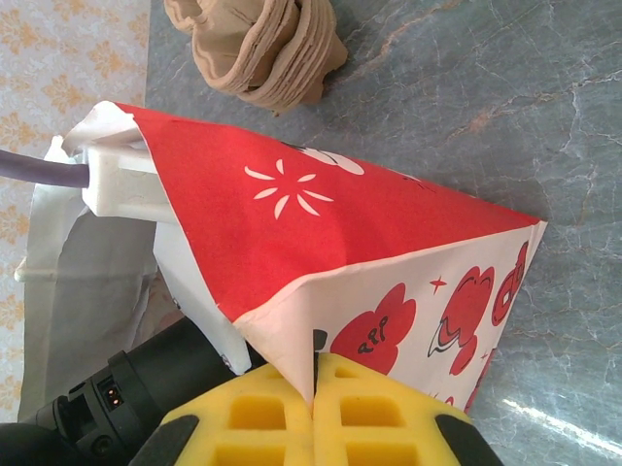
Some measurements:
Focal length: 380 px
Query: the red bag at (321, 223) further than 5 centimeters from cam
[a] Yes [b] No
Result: [a] Yes
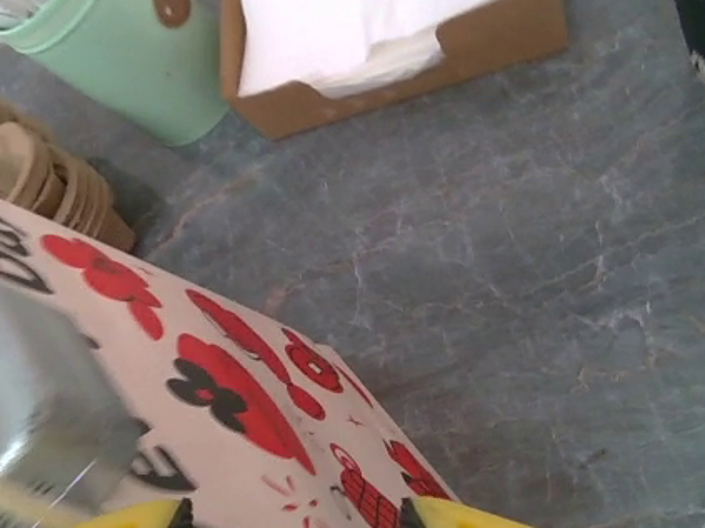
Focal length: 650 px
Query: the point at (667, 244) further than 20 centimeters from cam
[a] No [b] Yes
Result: [b] Yes
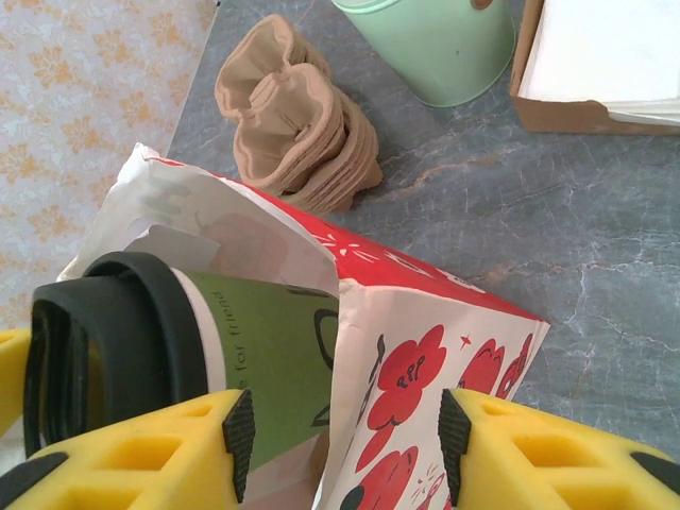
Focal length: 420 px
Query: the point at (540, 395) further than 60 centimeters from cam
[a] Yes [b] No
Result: [b] No
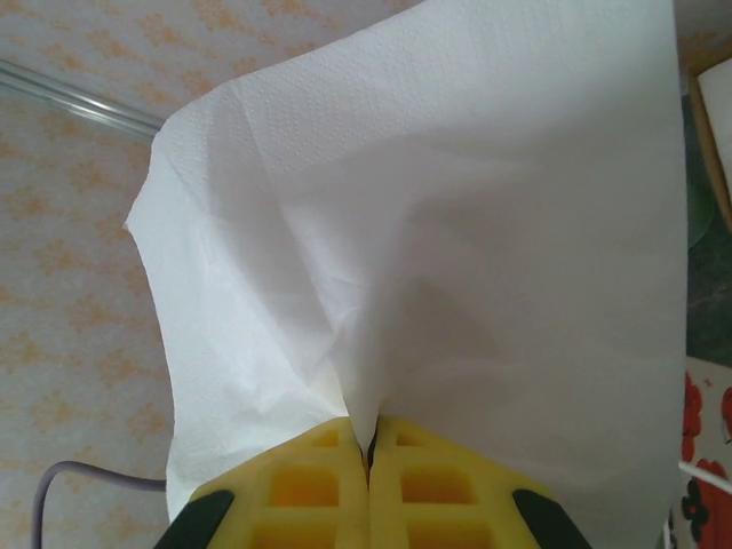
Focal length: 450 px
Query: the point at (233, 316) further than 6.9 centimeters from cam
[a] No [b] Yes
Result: [b] Yes
